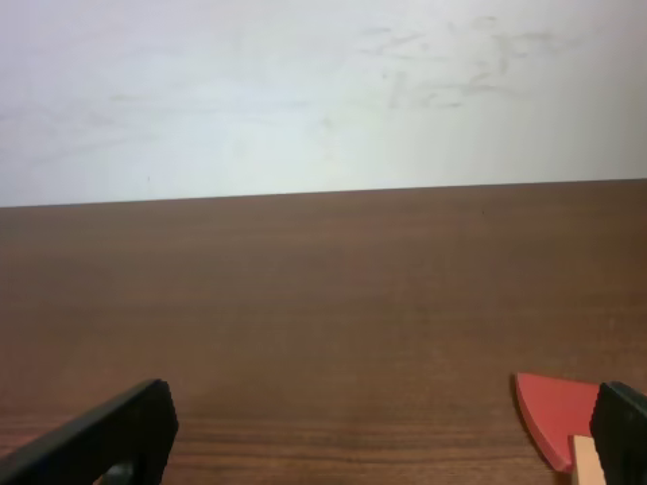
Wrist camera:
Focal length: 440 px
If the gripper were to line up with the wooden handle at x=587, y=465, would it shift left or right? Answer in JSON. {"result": "right"}
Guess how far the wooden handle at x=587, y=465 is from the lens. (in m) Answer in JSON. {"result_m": 0.240}
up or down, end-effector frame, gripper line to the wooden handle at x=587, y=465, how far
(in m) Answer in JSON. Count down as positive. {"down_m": 0.142}
